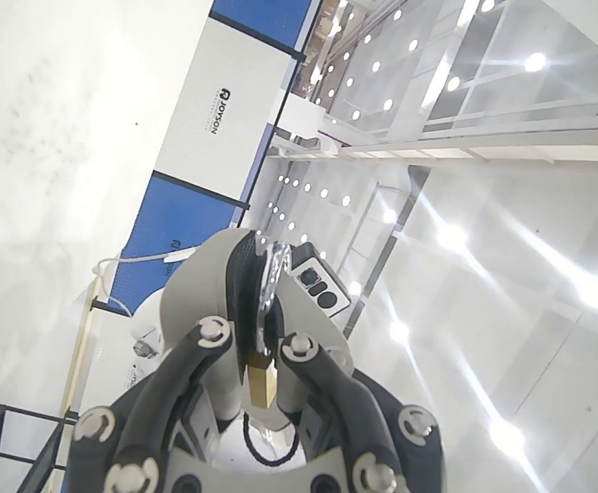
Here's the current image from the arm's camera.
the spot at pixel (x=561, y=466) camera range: 4774 mm
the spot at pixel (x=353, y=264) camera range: 8861 mm
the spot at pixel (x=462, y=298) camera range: 6567 mm
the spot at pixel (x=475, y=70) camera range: 7465 mm
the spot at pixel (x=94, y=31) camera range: 222 mm
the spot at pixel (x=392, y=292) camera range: 7859 mm
